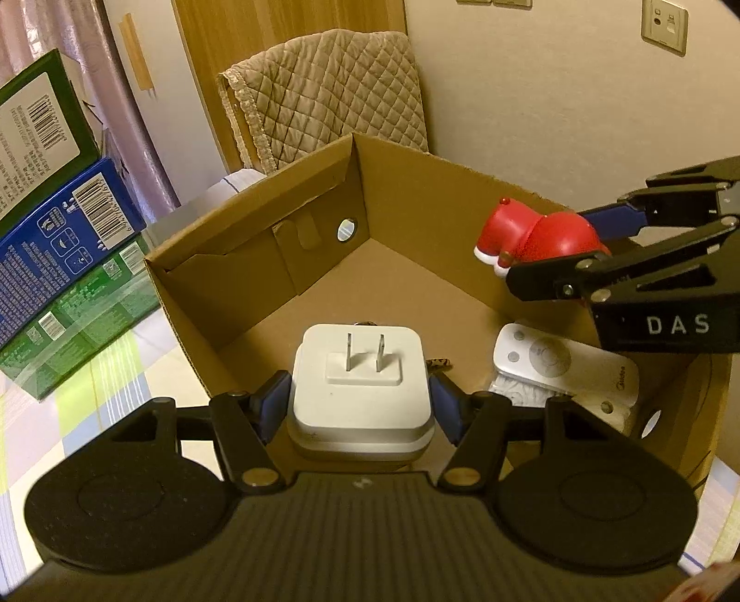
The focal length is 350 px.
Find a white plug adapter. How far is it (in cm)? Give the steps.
Position in the image: (360, 402)
Opposite edges: (292, 390), (429, 394)
Size in pixels = √((429 − 292)² + (394 − 390)²) = 137 px
Real size ≈ 5.4 cm
Depth = focal length × real size / size in pixels = 350 × 5.4 / 137 = 13.8 cm
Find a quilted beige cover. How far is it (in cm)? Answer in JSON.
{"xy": [309, 90], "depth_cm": 50.9}
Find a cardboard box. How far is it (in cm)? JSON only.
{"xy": [75, 228], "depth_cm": 24.5}
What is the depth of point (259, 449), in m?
0.069
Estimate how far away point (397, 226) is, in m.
0.336
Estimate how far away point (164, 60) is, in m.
0.468
